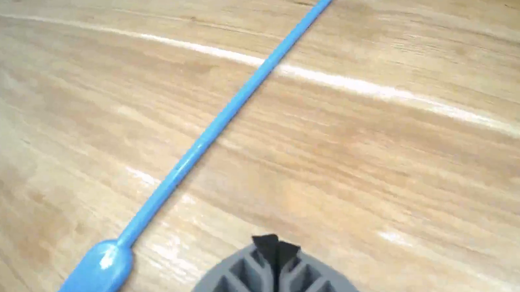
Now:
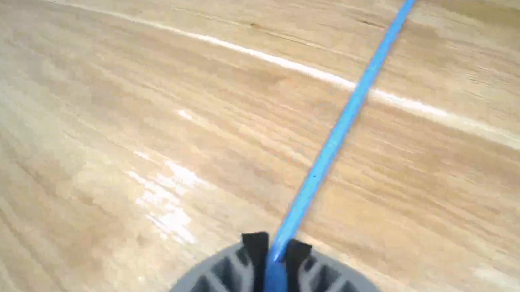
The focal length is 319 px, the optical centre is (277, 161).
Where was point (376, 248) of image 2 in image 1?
[283, 218]
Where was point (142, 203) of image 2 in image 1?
[82, 196]
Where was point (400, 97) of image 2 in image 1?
[322, 74]
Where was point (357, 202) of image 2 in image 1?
[270, 177]
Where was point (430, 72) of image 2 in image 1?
[356, 46]
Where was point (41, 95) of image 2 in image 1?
[3, 108]
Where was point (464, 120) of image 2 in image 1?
[383, 89]
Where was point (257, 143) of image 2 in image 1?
[184, 131]
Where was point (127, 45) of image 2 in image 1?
[77, 51]
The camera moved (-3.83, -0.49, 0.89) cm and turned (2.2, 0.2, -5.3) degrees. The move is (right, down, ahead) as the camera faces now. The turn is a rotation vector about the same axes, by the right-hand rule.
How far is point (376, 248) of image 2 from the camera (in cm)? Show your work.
Match in image 1: (283, 218)
Lens distortion: small
Corrected for the turn = (283, 218) rotated by (-2.2, -0.2, 5.3) degrees = (276, 231)
Disparity in x = 276 - 376 = -100 px
Pixels from centre = 276 - 277 = -1 px
Depth = (focal length * move right - pixels from centre * move ahead) / disparity = (319 * (-3.83) - (-1) * 0.89) / (-100) = (-1221.77 - (-0.89)) / (-100) = -1220.88 / (-100) = 12.2 cm
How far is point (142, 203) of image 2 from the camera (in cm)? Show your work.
Match in image 1: (82, 196)
Lens distortion: too large to triangulate
Estimated depth ≈ 14.0 cm
